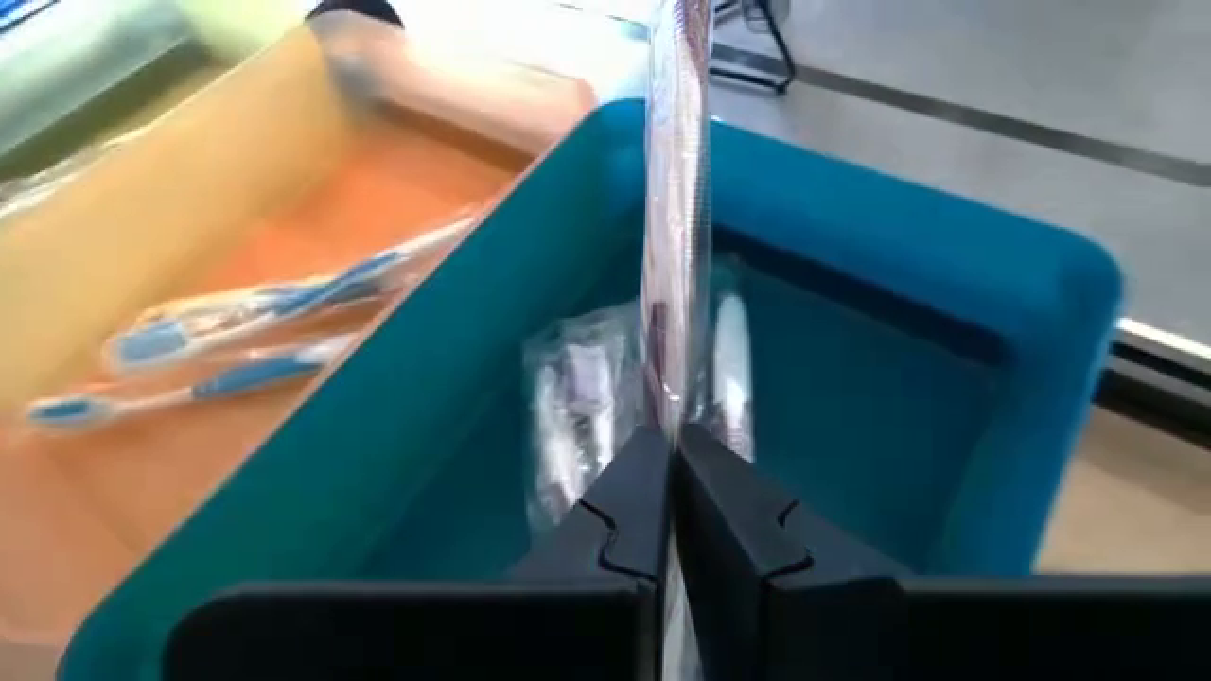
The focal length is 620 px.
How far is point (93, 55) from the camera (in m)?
0.394
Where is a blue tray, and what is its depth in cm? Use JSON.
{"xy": [931, 301], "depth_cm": 22.6}
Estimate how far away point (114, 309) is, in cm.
29.0
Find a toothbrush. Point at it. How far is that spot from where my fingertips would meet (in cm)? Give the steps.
Where the fingertips would meet: pixel (676, 445), depth ~ 10.9 cm
Toothbrush: pixel (175, 339), depth ~ 26.5 cm
Forward = object depth - fingertip depth = 26.5 - 10.9 = 15.6 cm
Right of the fingertips ~ -20.4 cm
Down from the fingertips ~ -1.9 cm
Straight-line distance = sqrt(forward**2 + right**2 + down**2) = sqrt(15.6**2 + (-20.4)**2 + (-1.9)**2) = 25.8 cm
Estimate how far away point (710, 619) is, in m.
0.077
